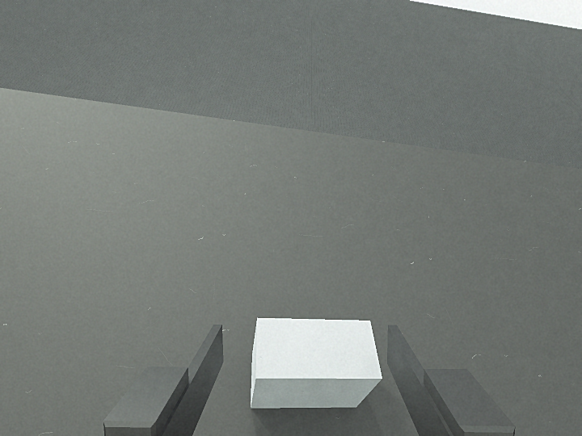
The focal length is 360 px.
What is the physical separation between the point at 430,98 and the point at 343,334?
99.79 inches

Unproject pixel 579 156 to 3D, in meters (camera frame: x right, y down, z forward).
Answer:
(1.719, -0.369, 2.129)

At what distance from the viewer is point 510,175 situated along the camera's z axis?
1.213ft

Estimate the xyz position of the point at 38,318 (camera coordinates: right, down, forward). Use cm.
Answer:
(-14.6, 5.8, 20.6)

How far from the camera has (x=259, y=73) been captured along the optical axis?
2.306m

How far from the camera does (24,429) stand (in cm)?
16.9

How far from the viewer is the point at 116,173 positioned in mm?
295

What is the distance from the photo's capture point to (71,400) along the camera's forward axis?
180mm

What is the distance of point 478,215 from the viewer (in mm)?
320

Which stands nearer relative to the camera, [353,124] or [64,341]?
[64,341]

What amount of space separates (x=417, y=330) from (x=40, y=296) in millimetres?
235

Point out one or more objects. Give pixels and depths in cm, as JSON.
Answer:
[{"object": "block", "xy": [313, 363], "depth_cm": 16.4}]

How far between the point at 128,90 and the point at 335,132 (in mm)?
1152

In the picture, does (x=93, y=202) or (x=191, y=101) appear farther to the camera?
(x=191, y=101)

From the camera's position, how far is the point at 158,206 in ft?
0.906

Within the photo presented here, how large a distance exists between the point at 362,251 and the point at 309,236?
4.2cm

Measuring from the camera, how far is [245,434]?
18.0 centimetres

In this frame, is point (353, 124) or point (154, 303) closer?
point (154, 303)
